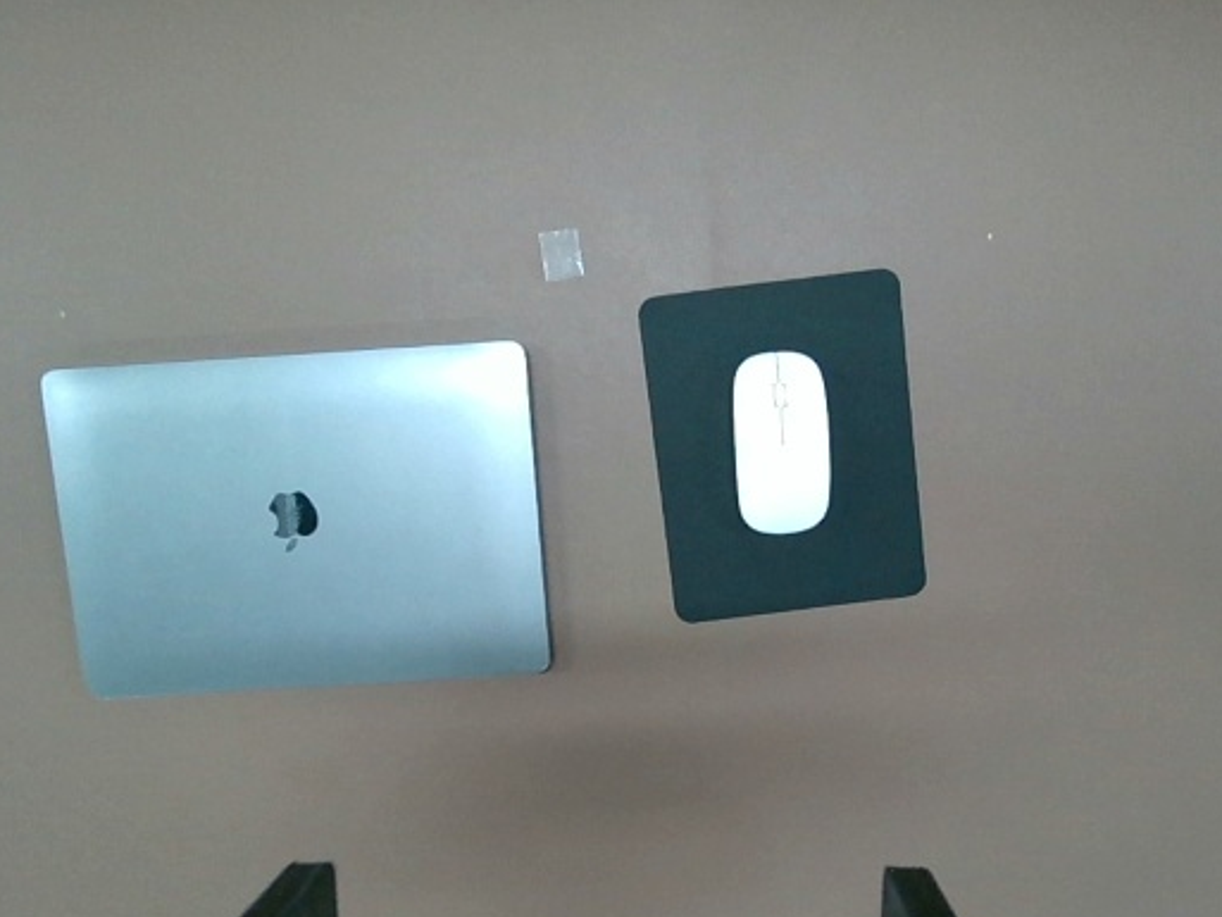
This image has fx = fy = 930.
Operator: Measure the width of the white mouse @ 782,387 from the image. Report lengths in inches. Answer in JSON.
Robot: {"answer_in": 2.3}
